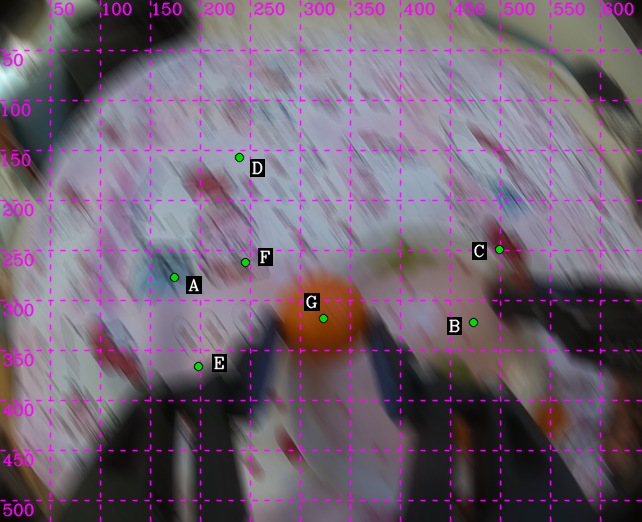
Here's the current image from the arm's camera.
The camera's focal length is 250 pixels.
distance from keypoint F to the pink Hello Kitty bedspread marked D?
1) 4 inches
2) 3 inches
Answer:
1
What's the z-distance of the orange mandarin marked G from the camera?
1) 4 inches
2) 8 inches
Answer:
1
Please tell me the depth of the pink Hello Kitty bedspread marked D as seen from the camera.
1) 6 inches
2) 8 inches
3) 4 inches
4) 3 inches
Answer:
2
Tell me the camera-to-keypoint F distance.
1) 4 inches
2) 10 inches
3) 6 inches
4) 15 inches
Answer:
3
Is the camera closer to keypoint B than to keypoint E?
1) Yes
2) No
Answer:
2
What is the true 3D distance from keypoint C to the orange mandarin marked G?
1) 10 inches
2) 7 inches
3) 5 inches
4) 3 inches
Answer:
2
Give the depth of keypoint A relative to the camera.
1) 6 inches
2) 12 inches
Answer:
1
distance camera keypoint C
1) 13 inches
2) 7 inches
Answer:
2
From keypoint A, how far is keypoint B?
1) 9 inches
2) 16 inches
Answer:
1
